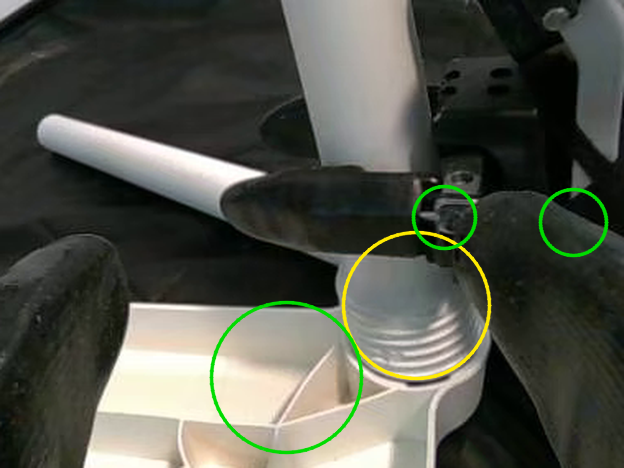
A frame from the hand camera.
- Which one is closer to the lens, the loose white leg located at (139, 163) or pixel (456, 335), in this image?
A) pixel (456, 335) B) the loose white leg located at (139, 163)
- A
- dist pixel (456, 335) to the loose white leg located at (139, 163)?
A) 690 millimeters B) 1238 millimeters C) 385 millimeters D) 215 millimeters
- D
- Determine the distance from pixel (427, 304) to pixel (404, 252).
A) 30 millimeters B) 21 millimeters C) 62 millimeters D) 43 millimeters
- D
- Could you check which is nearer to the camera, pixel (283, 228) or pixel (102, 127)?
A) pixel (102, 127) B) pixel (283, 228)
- B
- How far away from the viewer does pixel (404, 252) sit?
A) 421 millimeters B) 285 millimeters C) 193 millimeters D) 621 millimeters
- C
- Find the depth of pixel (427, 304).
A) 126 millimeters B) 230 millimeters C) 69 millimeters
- B
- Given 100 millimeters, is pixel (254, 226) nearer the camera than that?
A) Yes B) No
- B
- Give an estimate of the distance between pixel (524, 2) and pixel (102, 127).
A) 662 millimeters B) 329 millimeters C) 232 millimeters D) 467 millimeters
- B
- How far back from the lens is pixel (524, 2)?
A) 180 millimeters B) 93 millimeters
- A
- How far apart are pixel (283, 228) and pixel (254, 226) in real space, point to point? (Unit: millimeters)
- 15 millimeters
